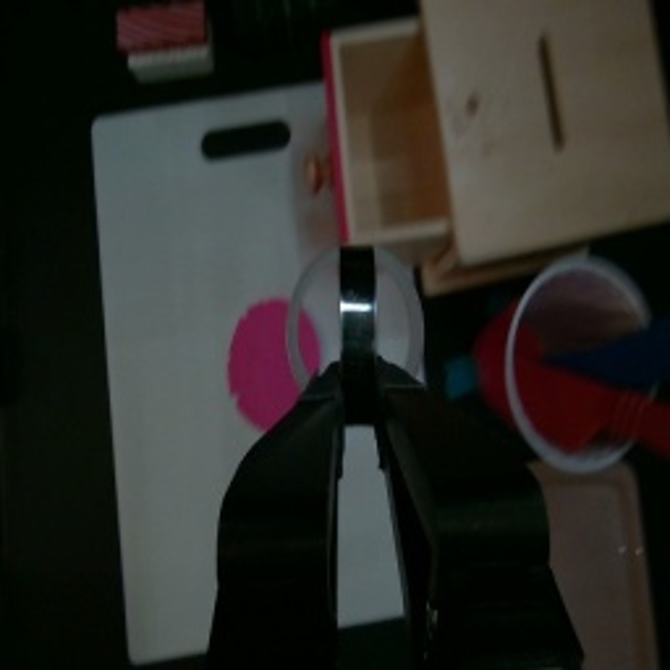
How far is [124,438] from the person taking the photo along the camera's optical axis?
356 millimetres

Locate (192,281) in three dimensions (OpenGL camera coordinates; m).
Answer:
(-0.125, 0.036, -0.364)

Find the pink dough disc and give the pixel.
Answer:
[273, 365]

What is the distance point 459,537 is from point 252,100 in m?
0.374

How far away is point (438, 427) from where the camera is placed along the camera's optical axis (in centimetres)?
9.2

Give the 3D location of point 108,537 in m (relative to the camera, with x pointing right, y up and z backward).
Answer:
(-0.194, -0.131, -0.352)

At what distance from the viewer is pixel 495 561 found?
7.1 cm

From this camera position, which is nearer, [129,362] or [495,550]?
[495,550]

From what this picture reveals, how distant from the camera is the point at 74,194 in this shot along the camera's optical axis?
37.7cm

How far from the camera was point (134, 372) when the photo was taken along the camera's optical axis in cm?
36.1

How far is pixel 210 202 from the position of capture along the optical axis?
369mm

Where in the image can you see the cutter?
(354,291)

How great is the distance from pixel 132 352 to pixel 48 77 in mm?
219

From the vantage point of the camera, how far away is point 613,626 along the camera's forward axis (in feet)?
1.162

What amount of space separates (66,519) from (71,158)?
0.809ft

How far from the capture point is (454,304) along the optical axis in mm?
377

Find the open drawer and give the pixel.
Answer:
[393, 166]

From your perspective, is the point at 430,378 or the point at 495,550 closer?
the point at 495,550

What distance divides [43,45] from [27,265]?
16.2 cm

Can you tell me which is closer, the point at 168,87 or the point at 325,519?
the point at 325,519
